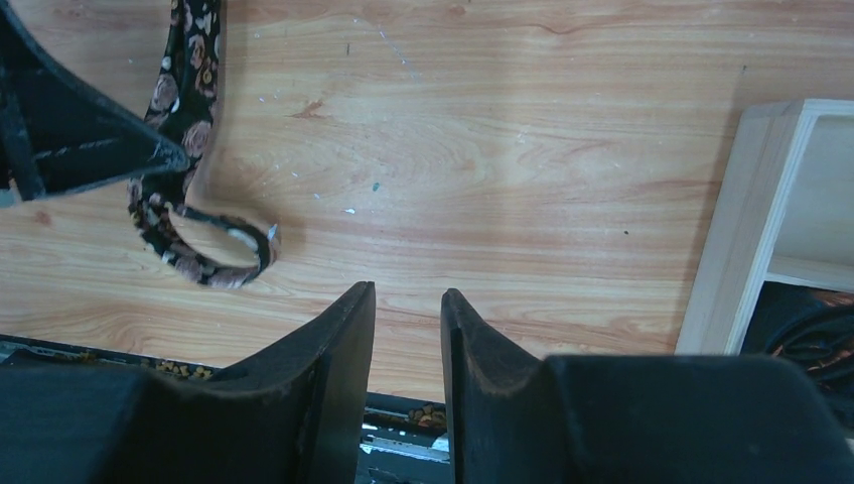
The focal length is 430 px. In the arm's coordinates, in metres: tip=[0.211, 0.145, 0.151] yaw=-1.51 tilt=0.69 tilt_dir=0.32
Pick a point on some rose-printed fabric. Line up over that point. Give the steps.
Rose-printed fabric: at (182, 106)
Where the gripper would land: (461, 223)
Offset right in the image ≈ -0.167 m
Offset up in the image ≈ 0.076 m
Image right, in the arm's axes = (cos(yaw), sin(yaw)) = (cos(-1.51), sin(-1.51)) = (0.061, -0.998)
Image up, in the arm's axes = (-sin(yaw), cos(yaw)) = (0.998, 0.061)
Move = offset right × image right + offset up × image up = -0.167 × (0.061, -0.998) + 0.076 × (0.998, 0.061) = (0.066, 0.171) m
Target = tip + move = (0.211, 0.145) + (0.066, 0.171) = (0.277, 0.316) m
Distance to move = √(0.066² + 0.171²) = 0.183 m
Lined up before the move (within 0.02 m)? 0.183 ≥ 0.02, so no
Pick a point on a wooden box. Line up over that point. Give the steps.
Wooden box: at (787, 131)
Where the gripper would land: (461, 223)
Offset right in the image ≈ 0.153 m
Offset up in the image ≈ 0.054 m
Image right, in the arm's axes = (cos(yaw), sin(yaw)) = (cos(-1.51), sin(-1.51)) = (0.061, -0.998)
Image up, in the arm's axes = (-sin(yaw), cos(yaw)) = (0.998, 0.061)
Move = offset right × image right + offset up × image up = 0.153 × (0.061, -0.998) + 0.054 × (0.998, 0.061) = (0.063, -0.149) m
Target = tip + move = (0.211, 0.145) + (0.063, -0.149) = (0.274, -0.004) m
Distance to move = √(0.063² + (-0.149)²) = 0.162 m
Lined up before the move (within 0.02 m)? 0.162 ≥ 0.02, so no
